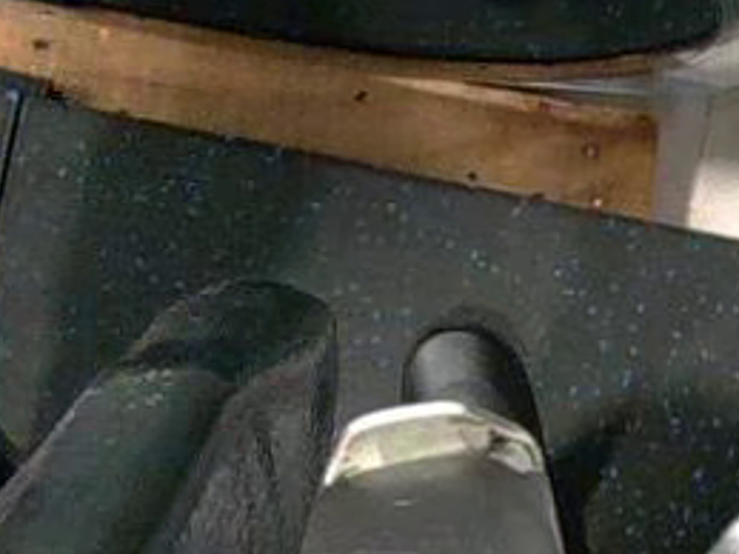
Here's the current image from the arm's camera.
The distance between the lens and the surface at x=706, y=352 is 62.5 cm.
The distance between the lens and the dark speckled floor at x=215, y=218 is 64.0 cm.
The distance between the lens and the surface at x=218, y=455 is 7.1 cm.
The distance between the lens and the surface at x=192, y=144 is 63.9 cm.
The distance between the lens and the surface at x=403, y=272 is 63.5 cm.
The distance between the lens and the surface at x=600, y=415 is 63.2 cm.
